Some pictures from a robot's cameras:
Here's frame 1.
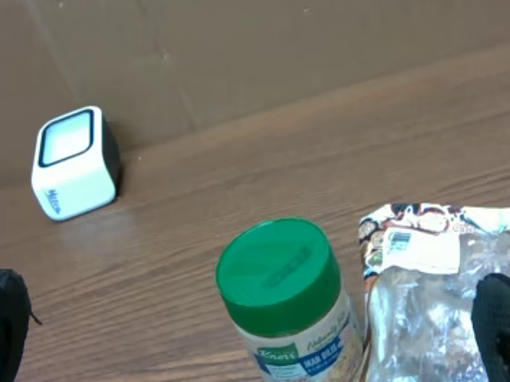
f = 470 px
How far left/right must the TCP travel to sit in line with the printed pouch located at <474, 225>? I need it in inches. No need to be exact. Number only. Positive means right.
6
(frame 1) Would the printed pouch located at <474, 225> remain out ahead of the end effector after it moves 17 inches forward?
no
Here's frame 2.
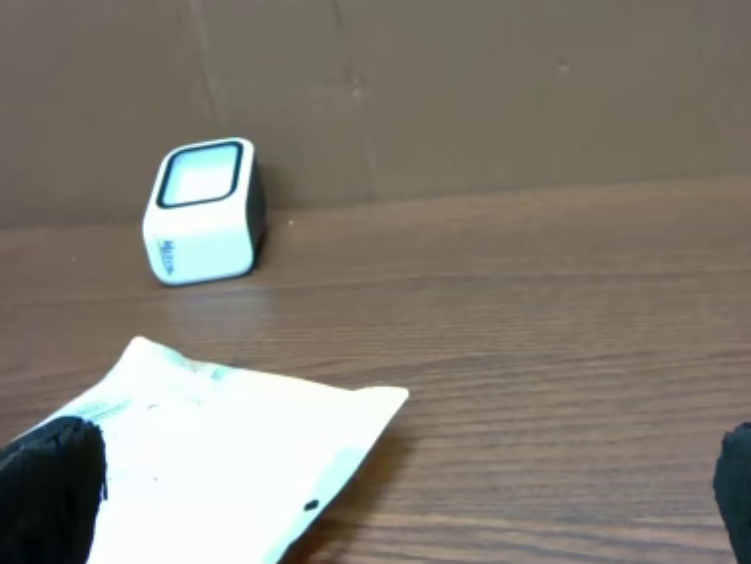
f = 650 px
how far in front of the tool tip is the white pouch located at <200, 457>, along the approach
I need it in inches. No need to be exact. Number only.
7
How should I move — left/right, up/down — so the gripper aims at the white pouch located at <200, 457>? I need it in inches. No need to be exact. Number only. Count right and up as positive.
-4, -7
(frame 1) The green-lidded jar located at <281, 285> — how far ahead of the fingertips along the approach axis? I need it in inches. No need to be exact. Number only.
4
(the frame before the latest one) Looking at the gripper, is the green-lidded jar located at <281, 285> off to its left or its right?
right
